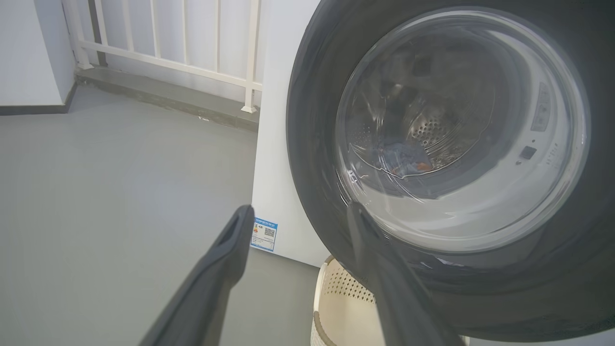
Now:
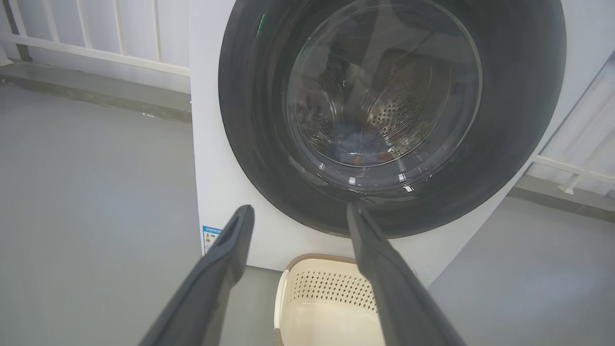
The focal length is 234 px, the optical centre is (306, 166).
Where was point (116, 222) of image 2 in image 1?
[175, 208]
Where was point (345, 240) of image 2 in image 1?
hidden
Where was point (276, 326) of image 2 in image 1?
[316, 310]
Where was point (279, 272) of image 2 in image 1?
[317, 268]
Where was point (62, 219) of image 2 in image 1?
[132, 202]
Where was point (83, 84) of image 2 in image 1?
[151, 88]
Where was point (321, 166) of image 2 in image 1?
[364, 170]
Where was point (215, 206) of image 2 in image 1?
[267, 200]
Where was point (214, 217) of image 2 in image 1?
[264, 210]
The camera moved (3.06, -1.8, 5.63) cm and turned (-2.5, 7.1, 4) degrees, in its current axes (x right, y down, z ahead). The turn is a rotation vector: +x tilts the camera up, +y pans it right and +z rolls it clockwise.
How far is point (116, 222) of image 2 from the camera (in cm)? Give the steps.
In image 1: (175, 208)
Lens distortion: too large to triangulate
Depth by eye: about 61.6 cm
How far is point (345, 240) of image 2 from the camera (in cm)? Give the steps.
In image 1: hidden, so can't triangulate
Depth by eye: about 49.5 cm
